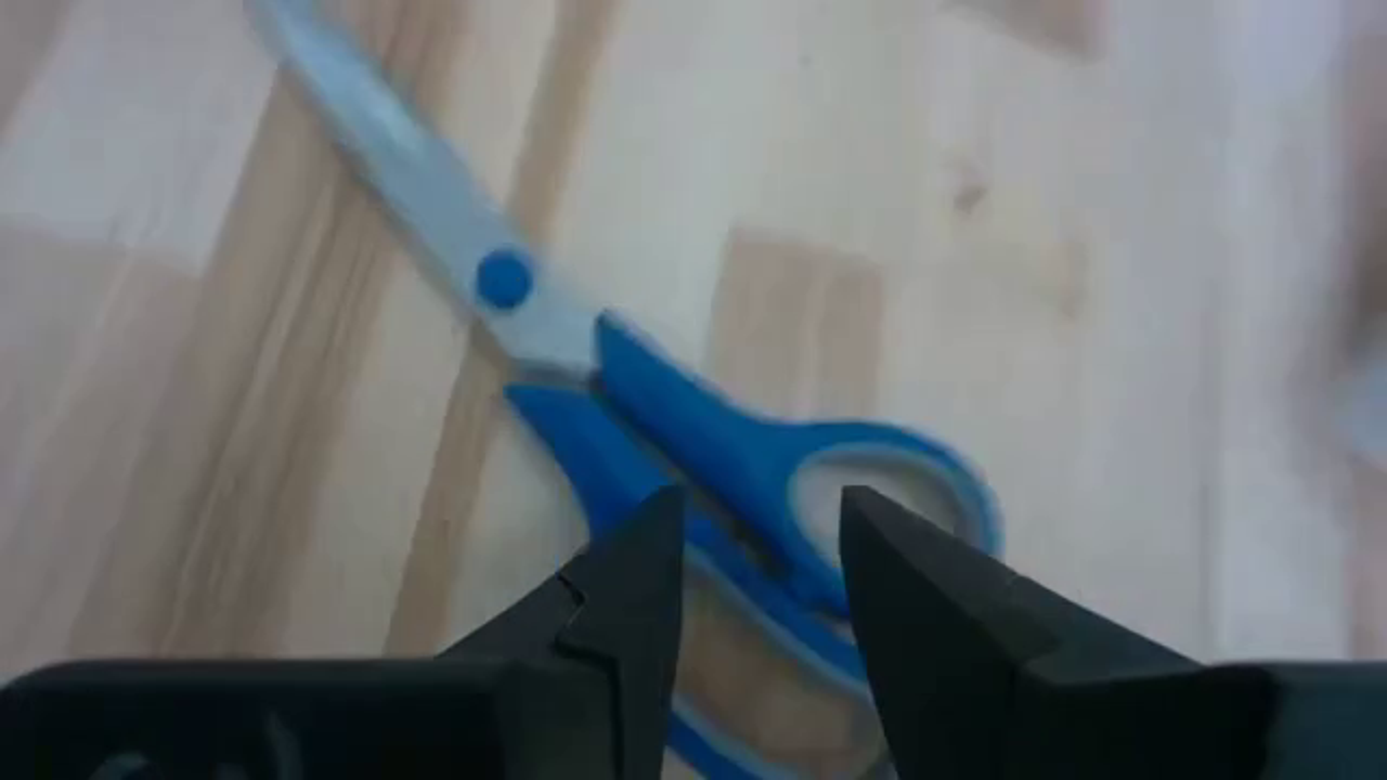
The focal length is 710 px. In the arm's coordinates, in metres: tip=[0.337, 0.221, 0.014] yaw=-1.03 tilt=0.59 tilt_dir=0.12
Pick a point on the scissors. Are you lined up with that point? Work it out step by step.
Scissors: at (629, 393)
Where the gripper would land: (729, 514)
Error right in the picture ≈ -0.018 m
Error up in the picture ≈ 0.021 m
Picture right, in the arm's axes = (cos(yaw), sin(yaw)) = (cos(-1.03), sin(-1.03)) = (0.515, -0.857)
Picture up, in the arm's axes = (-sin(yaw), cos(yaw)) = (0.857, 0.515)
Move = error right × picture right + error up × picture up = -0.018 × (0.515, -0.857) + 0.021 × (0.857, 0.515) = (0.009, 0.026) m
Target = tip + move = (0.337, 0.221) + (0.009, 0.026) = (0.346, 0.247) m
Length of the move = √(0.009² + 0.026²) = 0.028 m
Lined up (within 0.02 m)? 0.028 ≥ 0.02, so no
